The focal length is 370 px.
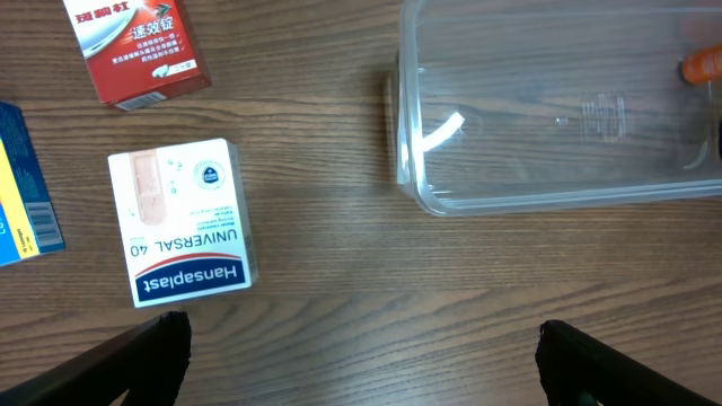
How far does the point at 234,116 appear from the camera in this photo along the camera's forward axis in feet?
0.947

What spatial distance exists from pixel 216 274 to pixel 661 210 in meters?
0.385

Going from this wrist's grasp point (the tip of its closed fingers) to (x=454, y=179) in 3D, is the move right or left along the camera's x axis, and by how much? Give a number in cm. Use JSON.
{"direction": "right", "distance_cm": 7.8}

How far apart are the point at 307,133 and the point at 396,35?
0.360 ft

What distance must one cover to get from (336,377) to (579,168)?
27.5 centimetres

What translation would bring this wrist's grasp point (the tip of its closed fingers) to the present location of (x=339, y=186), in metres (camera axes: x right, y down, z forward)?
(-0.018, -0.048, 0.203)

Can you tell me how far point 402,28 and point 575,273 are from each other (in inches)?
10.19

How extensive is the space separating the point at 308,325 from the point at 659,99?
0.368 m

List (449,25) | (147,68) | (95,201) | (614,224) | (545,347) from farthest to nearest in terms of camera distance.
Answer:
1. (614,224)
2. (449,25)
3. (95,201)
4. (147,68)
5. (545,347)

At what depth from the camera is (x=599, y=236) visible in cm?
32.4

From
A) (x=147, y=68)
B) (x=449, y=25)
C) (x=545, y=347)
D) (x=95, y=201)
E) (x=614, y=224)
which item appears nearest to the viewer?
(x=545, y=347)

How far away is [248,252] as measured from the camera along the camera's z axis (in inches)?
10.64

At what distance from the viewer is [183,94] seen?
0.284 m

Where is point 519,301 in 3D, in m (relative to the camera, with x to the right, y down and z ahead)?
(0.137, 0.085, 0.318)

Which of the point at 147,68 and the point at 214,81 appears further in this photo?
the point at 214,81

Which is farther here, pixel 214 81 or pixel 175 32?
pixel 214 81

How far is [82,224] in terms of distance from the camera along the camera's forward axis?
278mm

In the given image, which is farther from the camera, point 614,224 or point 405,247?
point 614,224

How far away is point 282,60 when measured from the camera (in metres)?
0.292

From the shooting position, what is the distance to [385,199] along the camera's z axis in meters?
0.303

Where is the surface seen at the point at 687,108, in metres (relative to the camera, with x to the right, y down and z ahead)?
(0.297, -0.087, 0.330)

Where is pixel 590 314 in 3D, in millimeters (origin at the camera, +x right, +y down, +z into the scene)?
(204, 99, 325)

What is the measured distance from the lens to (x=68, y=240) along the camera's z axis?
10.89 inches

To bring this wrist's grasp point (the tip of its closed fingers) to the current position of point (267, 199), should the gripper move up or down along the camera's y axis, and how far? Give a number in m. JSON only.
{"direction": "up", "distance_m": 0.038}

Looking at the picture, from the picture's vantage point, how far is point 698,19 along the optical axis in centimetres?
33.1

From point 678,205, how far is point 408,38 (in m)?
0.307

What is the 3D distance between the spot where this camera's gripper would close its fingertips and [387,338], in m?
0.226
